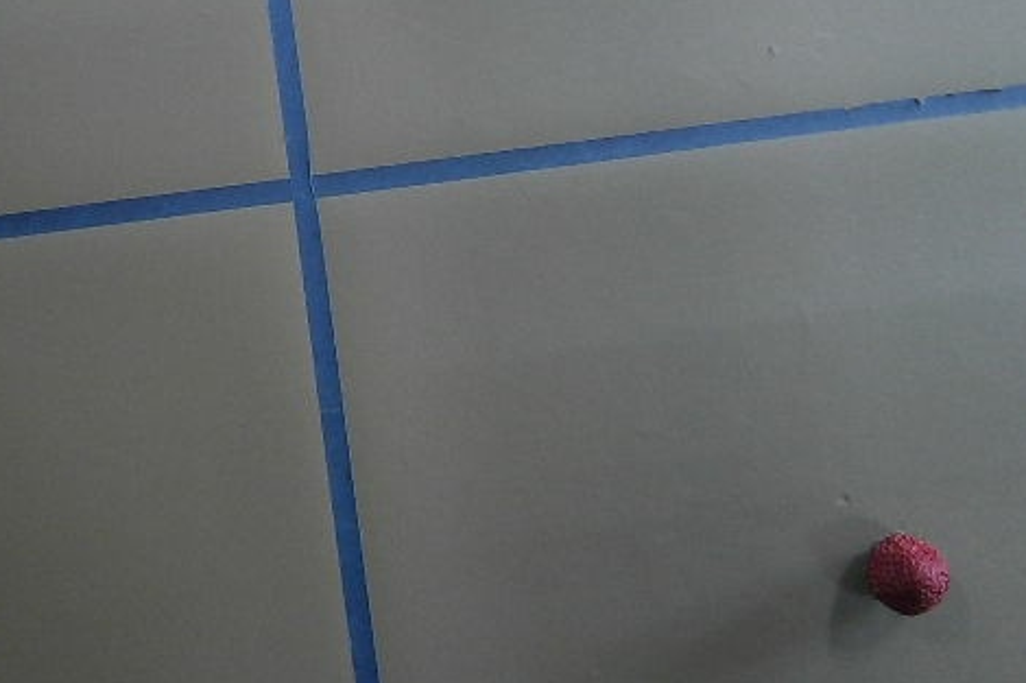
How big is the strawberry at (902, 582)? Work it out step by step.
Physical size ≈ 2.9 cm
Opposite edges: (890, 607), (924, 540)
Apparent size = √((924 − 890)² + (607 − 540)²) = 75 px
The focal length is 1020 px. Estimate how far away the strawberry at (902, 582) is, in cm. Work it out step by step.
Depth = focal length × physical size / apparent size = 1020 × 2.9 / 75 = 39.4 cm
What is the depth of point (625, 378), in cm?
42.2
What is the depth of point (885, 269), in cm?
42.9
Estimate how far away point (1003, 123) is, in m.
0.435
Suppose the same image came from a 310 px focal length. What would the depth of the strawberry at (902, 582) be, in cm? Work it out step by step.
Depth = focal length × physical size / apparent size = 310 × 2.9 / 75 = 12.0 cm
